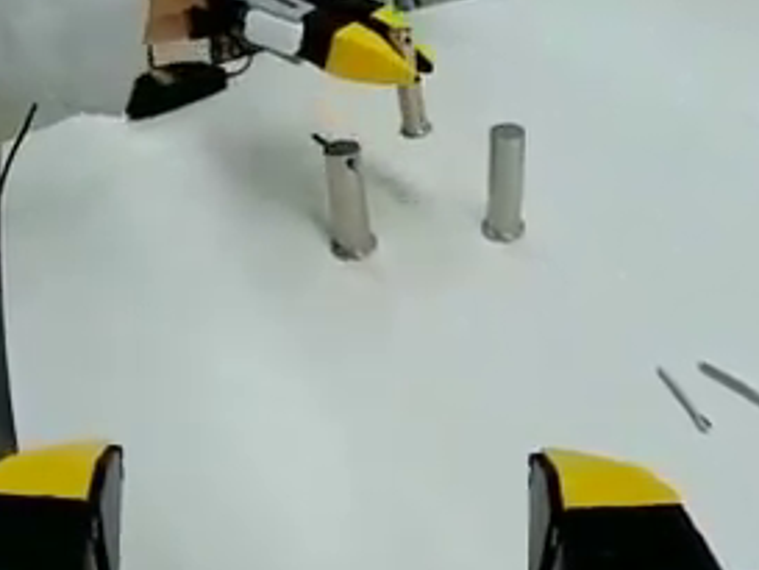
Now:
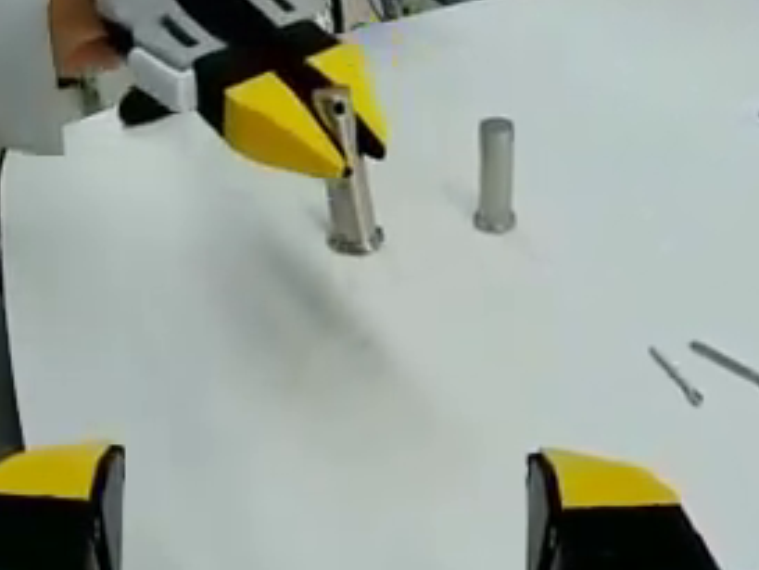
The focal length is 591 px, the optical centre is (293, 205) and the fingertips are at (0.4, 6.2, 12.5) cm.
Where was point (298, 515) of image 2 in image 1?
[296, 528]
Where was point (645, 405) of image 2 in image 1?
[651, 424]
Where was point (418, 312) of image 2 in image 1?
[424, 321]
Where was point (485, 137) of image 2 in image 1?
[495, 143]
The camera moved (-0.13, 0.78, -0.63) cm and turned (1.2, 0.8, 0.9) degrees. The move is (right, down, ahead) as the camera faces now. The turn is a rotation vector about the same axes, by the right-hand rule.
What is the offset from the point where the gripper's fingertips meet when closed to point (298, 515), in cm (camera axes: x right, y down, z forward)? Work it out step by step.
Same point in image 1: (296, 528)
Lens distortion: too large to triangulate
Depth ≈ 19.8 cm
Right of the camera ≈ 0.2 cm
Down from the camera ≈ 11.6 cm
Offset = (right, down, depth) - fingertips = (0.2, 11.6, 19.8) - (0.4, 6.2, 12.5) = (-0.2, 5.4, 7.3) cm
Between the fingers? no
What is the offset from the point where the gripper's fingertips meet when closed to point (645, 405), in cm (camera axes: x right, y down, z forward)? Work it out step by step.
Same point in image 1: (651, 424)
Lens distortion: too large to triangulate
Depth ≈ 20.6 cm
Right of the camera ≈ 14.8 cm
Down from the camera ≈ 8.4 cm
Offset = (right, down, depth) - fingertips = (14.8, 8.4, 20.6) - (0.4, 6.2, 12.5) = (14.4, 2.2, 8.1) cm
Between the fingers? no
